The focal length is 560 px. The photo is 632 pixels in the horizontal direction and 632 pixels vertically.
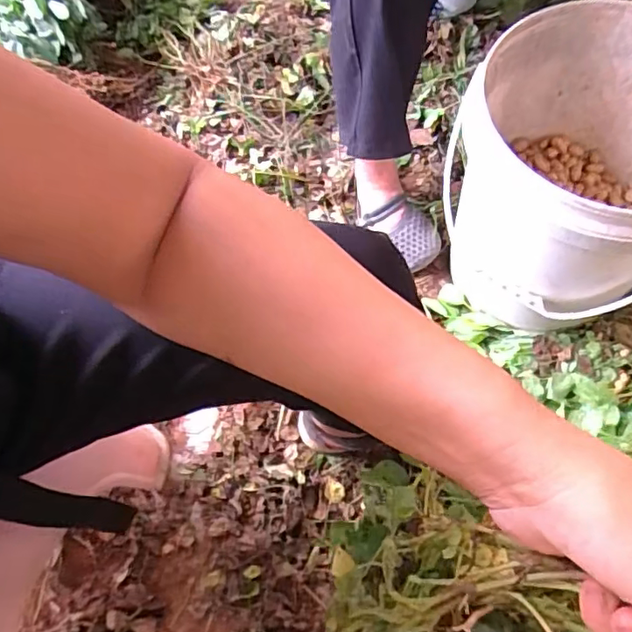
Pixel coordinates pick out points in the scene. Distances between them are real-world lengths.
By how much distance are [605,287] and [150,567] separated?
2.198 feet

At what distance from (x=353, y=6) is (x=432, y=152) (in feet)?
1.163

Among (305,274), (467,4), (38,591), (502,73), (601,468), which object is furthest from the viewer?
(467,4)

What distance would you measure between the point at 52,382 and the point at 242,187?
0.754ft

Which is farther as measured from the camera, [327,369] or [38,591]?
[38,591]

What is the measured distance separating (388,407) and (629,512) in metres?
0.103

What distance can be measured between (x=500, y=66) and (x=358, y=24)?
0.178m

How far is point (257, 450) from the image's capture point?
772 mm

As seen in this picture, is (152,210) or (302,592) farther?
(302,592)

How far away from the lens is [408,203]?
2.834 feet

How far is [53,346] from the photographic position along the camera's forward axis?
39.6 centimetres

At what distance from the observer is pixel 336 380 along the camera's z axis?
269 mm

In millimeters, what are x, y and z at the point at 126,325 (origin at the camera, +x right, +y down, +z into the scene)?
(-121, 5, 368)

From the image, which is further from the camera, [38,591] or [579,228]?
[38,591]

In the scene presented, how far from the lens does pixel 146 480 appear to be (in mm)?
751

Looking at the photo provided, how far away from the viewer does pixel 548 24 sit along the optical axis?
0.620 metres

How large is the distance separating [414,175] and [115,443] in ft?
2.104

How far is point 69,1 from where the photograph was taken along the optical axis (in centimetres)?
98.4

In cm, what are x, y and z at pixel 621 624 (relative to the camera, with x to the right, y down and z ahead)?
(11.6, 11.6, 20.8)

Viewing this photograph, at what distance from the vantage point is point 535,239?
587 mm

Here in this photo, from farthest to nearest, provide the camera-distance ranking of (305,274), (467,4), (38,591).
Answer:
(467,4) > (38,591) > (305,274)

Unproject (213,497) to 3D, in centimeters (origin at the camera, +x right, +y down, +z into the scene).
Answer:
(-13.6, 24.2, 76.5)

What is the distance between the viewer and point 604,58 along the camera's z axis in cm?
66.3
